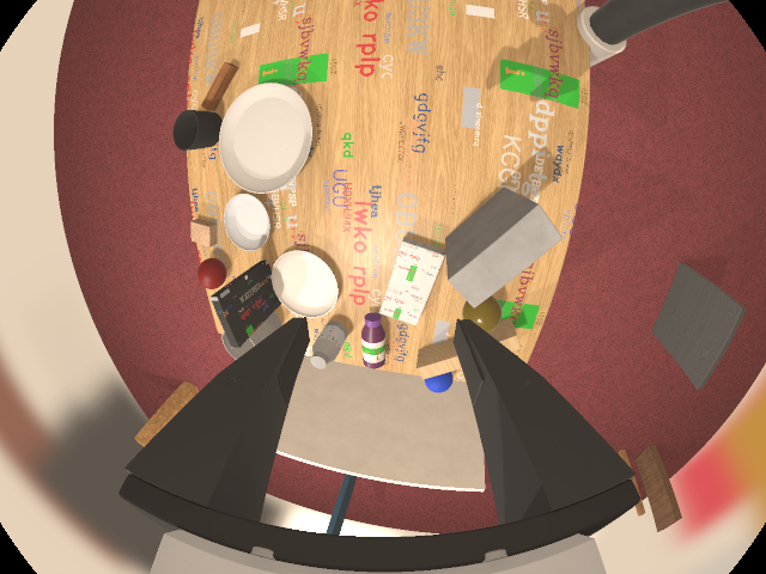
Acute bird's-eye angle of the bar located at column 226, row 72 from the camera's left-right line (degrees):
51
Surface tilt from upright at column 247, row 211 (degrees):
90
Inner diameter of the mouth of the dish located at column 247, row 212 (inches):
4.3
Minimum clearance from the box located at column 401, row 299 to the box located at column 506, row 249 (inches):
0.6
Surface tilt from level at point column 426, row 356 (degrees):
90
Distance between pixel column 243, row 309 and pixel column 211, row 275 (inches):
5.3
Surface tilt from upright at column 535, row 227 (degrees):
90
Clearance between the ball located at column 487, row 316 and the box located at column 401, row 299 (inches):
2.4
